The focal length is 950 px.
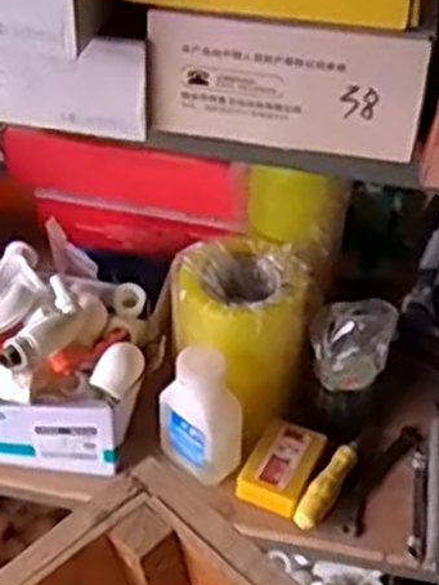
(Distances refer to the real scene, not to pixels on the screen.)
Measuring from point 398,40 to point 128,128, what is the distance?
18.3cm

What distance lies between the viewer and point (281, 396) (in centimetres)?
103.5

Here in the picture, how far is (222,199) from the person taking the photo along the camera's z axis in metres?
1.251

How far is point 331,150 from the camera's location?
614 millimetres

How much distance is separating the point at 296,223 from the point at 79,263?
255mm

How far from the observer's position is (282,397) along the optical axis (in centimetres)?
103.5

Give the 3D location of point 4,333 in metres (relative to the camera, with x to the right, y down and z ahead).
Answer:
(-0.220, 0.041, 0.982)

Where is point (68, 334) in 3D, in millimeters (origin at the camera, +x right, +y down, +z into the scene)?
(-155, 43, 984)

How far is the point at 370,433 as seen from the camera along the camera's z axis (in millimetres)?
1056

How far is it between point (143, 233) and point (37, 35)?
2.340 feet

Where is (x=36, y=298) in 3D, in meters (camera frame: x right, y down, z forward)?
(-0.193, 0.006, 1.012)

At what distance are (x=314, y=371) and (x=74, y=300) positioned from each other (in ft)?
0.880

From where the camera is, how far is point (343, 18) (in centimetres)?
54.8

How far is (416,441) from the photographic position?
1.064m

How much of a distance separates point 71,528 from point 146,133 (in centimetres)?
28.3

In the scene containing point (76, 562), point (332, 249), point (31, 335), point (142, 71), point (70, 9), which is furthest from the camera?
point (332, 249)

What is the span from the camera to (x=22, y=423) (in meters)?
0.968

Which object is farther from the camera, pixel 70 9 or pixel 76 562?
pixel 70 9

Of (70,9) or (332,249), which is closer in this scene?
(70,9)

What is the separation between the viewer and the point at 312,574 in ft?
4.156

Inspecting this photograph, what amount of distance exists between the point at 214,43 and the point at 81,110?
9.8 cm

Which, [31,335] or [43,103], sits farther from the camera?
[31,335]

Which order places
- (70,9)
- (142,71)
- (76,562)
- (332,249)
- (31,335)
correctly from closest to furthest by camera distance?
(76,562)
(70,9)
(142,71)
(31,335)
(332,249)
